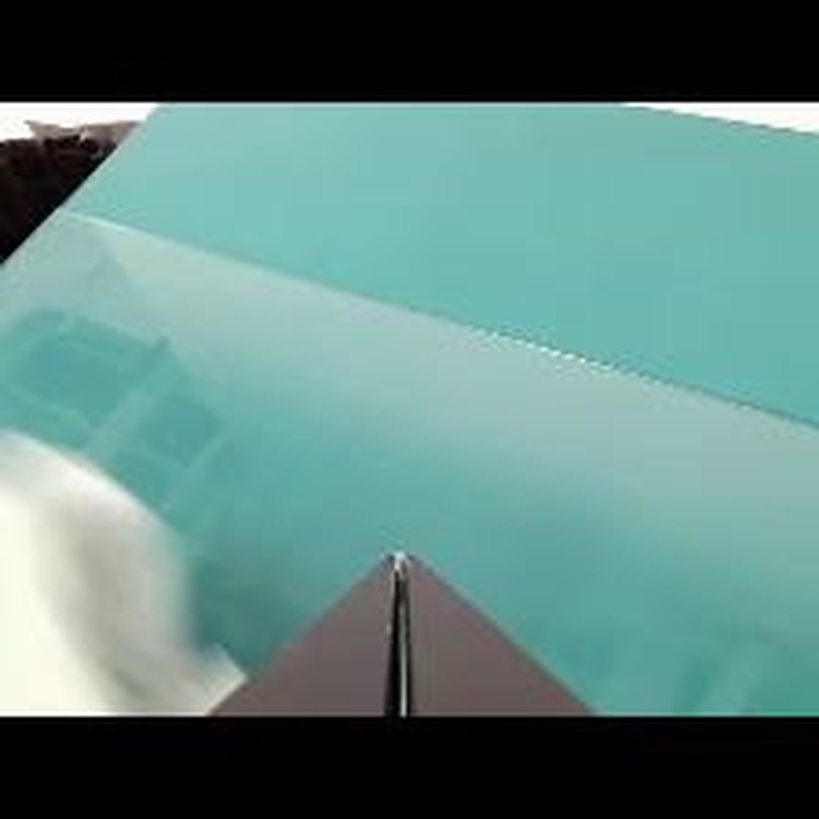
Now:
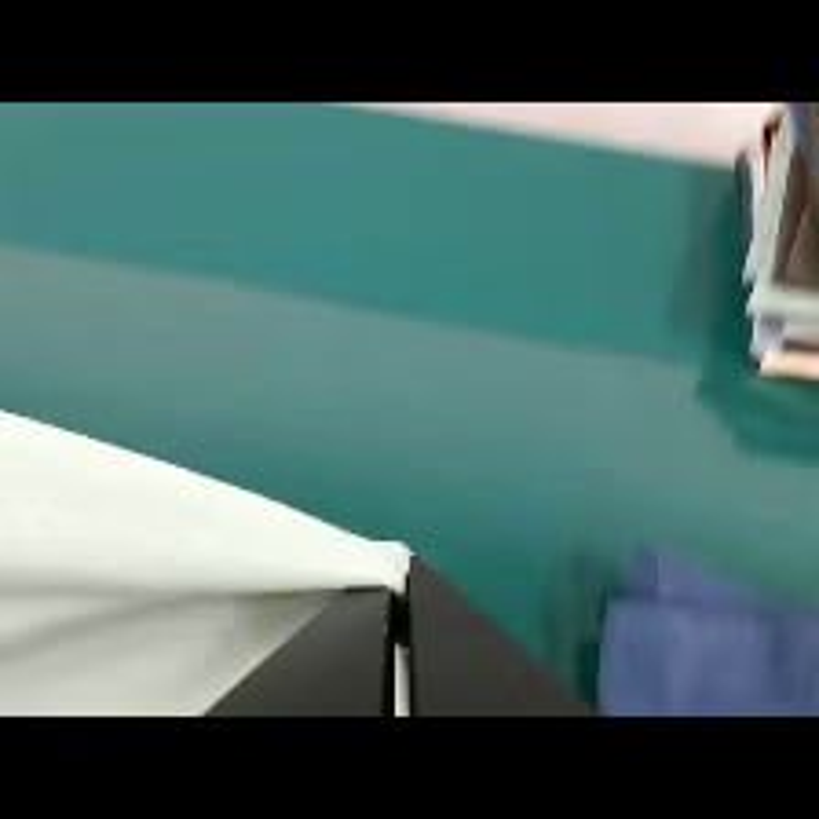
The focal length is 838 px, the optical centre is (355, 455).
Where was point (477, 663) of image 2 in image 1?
on the gripper
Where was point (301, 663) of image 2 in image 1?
on the gripper
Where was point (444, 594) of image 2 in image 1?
on the gripper
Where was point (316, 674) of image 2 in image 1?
on the gripper
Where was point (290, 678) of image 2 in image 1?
on the gripper
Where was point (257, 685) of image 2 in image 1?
on the gripper
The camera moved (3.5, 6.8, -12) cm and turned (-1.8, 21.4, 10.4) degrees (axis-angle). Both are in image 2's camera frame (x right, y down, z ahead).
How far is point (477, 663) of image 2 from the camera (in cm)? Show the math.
Match in image 1: it moves with the camera, so can't triangulate
Estimated depth: about 11.9 cm
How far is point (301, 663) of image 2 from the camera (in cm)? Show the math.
Match in image 1: it moves with the camera, so can't triangulate
Estimated depth: about 11.8 cm
